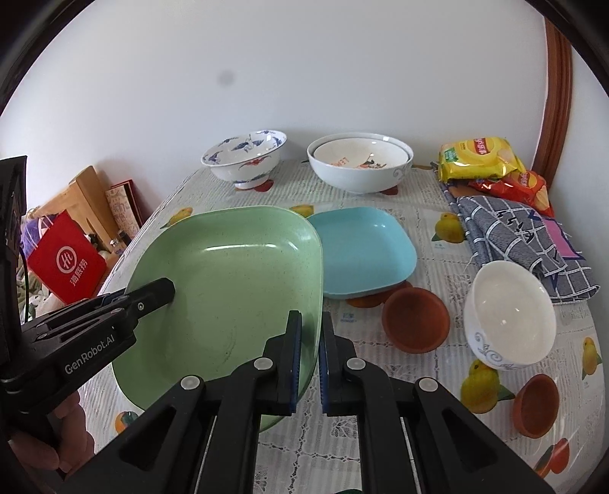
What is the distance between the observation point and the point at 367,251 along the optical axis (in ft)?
0.994

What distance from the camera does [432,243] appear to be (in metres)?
0.305

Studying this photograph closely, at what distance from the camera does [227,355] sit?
131 mm

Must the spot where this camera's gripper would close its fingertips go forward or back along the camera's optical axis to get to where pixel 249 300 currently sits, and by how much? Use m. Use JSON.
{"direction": "forward", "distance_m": 0.019}

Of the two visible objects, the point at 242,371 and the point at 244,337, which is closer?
the point at 242,371

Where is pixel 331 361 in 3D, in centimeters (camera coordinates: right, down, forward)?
(0.8, 3.7, 8.0)

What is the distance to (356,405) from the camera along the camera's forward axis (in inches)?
2.50

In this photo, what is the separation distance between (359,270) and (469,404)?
20.6 cm

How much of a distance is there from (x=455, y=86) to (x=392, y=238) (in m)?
0.409

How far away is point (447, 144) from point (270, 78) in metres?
0.409

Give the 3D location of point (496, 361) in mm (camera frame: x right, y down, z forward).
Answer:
(167, 91, 145)

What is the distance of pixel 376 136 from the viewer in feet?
1.438

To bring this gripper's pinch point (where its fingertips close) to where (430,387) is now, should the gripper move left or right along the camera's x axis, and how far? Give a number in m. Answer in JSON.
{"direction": "right", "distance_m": 0.038}

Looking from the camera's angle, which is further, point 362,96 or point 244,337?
point 362,96

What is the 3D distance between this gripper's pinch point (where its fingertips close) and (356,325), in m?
0.125

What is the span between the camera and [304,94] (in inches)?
16.54

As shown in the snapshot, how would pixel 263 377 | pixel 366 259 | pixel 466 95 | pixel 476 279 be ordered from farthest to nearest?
1. pixel 466 95
2. pixel 366 259
3. pixel 476 279
4. pixel 263 377

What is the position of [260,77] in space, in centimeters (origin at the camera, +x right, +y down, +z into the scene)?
(-11.0, -40.4, 39.7)

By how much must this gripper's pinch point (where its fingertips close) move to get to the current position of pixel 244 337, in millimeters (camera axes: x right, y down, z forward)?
(-42, 12, 8)

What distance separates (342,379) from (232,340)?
0.088m

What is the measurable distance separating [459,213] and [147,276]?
1.376 ft

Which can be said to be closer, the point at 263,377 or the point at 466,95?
the point at 263,377

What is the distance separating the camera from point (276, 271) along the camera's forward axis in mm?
154

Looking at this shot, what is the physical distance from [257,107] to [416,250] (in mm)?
459

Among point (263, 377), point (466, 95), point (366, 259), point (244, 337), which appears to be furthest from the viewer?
point (466, 95)

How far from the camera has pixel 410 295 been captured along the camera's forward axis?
0.738ft

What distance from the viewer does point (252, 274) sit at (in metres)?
0.157
